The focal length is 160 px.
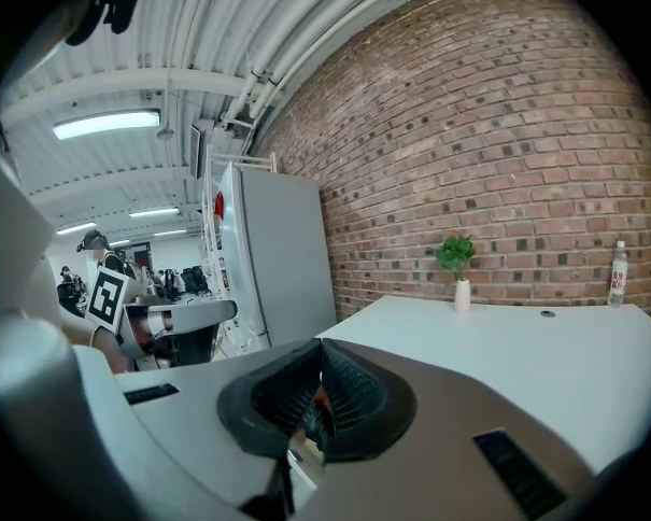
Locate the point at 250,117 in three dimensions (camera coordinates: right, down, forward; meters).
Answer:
(-0.829, -1.593, 1.373)

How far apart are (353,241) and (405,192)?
0.414 m

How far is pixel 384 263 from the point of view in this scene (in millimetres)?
869

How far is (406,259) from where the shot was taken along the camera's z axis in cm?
77.7

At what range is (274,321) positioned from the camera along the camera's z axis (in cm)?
81.9

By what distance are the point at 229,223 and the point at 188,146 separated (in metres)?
2.388

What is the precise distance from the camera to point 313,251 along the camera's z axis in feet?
3.322

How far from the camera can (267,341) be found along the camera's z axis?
2.524 ft

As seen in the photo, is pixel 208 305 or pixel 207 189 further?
pixel 207 189

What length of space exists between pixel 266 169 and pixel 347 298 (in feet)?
4.567

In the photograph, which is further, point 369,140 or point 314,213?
point 314,213

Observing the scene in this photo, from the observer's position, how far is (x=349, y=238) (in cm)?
101.8

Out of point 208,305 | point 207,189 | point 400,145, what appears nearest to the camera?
point 208,305

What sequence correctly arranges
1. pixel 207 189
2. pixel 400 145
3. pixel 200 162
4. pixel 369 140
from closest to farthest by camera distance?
pixel 400 145, pixel 369 140, pixel 207 189, pixel 200 162

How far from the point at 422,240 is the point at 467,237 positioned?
0.658ft

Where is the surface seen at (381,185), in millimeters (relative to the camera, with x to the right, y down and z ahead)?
(297, -395, 798)

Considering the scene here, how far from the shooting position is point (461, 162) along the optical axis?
0.506 metres

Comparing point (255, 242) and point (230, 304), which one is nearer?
point (230, 304)

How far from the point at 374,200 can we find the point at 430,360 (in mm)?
766

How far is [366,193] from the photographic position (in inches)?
34.30

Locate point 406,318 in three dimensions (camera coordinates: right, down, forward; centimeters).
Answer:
(33.0, 23.5, 61.2)

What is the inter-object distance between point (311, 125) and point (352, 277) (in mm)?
1210

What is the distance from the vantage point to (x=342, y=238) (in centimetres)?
105.8
